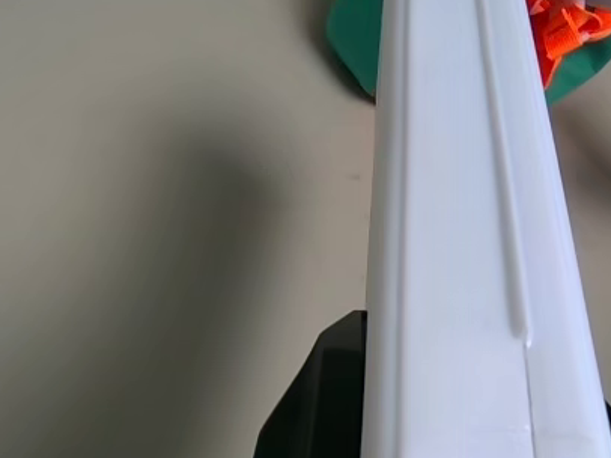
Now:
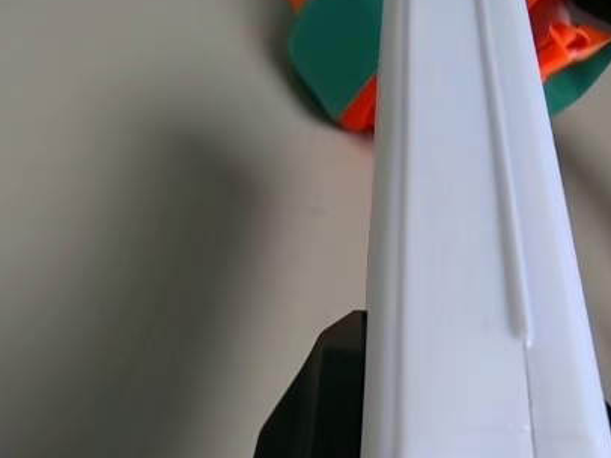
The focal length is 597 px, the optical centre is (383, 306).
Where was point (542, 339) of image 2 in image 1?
moved
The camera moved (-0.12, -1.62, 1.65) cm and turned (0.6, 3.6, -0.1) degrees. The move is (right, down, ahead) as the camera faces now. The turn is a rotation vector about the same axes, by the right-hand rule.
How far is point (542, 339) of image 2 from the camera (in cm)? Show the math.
Match in image 1: it moved, so can't triangulate
Estimated depth ≈ 8.4 cm
